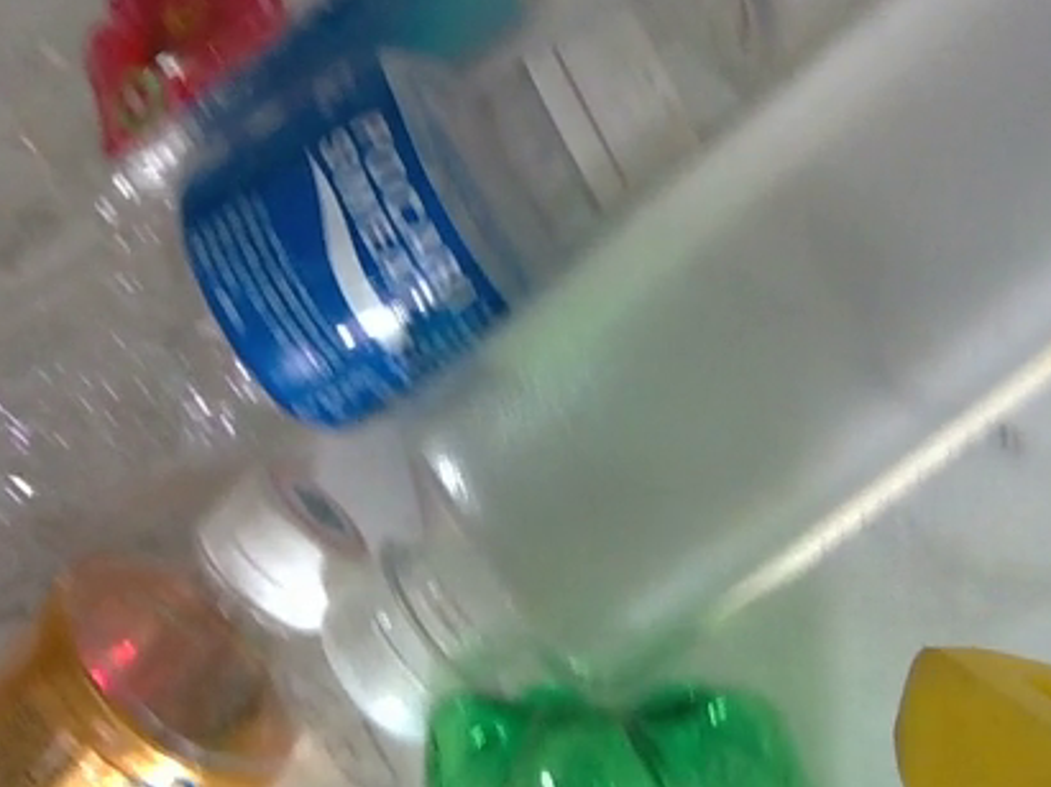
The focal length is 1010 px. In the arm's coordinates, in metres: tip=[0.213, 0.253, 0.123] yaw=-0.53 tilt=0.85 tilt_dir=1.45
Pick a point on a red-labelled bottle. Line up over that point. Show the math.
Red-labelled bottle: pixel (93, 760)
Spot straight below the gripper: (596, 682)
Gap right in the image ≈ -0.084 m
Gap up in the image ≈ -0.013 m
Image right, in the arm's axes = (cos(yaw), sin(yaw)) = (cos(-0.53), sin(-0.53)) = (0.863, -0.506)
Image up, in the arm's axes = (-sin(yaw), cos(yaw)) = (0.506, 0.863)
Move = gap right × image right + gap up × image up = -0.084 × (0.863, -0.506) + (-0.013) × (0.506, 0.863) = (-0.079, 0.031) m
Target = tip + move = (0.213, 0.253) + (-0.079, 0.031) = (0.134, 0.284) m
Length of the move = √((-0.079)² + 0.031²) = 0.085 m
Already lined up (within 0.02 m)? 0.085 ≥ 0.02, so no
